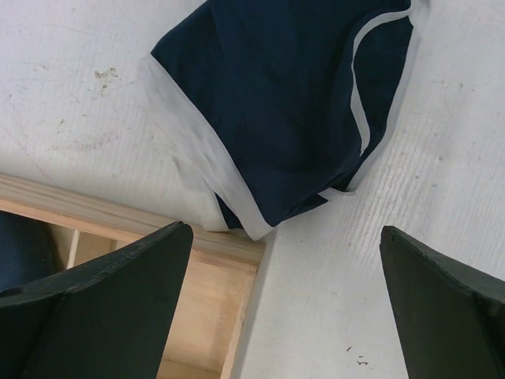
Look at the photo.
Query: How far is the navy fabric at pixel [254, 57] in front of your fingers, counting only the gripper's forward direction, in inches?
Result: 4.9 in
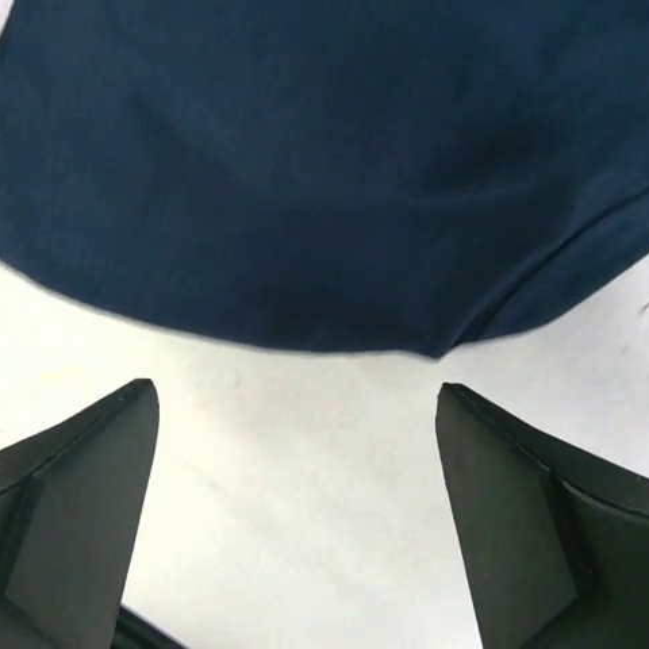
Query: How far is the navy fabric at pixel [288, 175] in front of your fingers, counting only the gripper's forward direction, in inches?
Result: 2.8 in
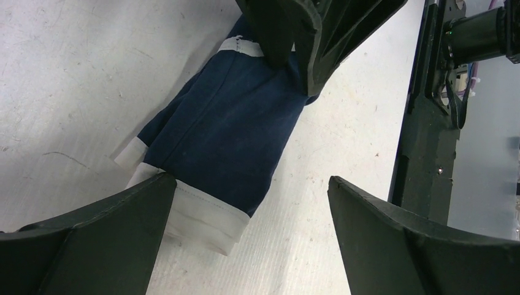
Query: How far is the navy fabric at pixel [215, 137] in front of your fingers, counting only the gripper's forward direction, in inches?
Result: 1.1 in
